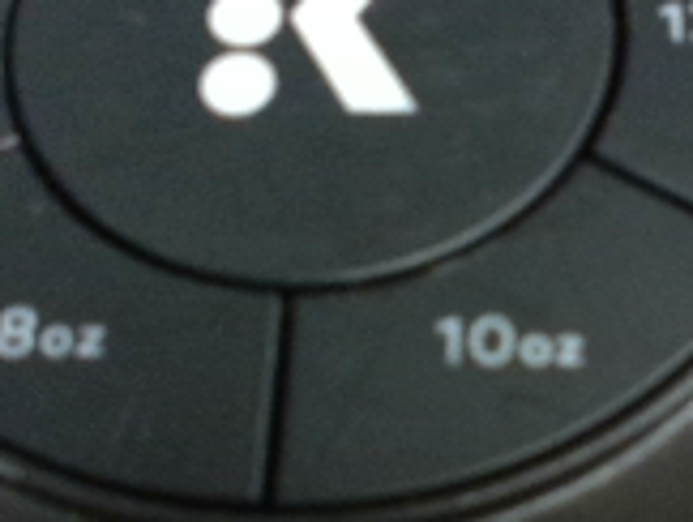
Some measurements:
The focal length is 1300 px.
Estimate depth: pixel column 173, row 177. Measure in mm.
84 millimeters, roughly.
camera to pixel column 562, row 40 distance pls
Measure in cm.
The depth is 8.5 centimeters.
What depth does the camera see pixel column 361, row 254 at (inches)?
Roughly 3.2 inches from the viewpoint.
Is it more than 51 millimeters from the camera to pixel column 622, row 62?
Yes
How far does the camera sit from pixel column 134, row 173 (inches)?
I'd say 3.3 inches.
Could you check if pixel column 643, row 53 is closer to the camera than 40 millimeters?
No
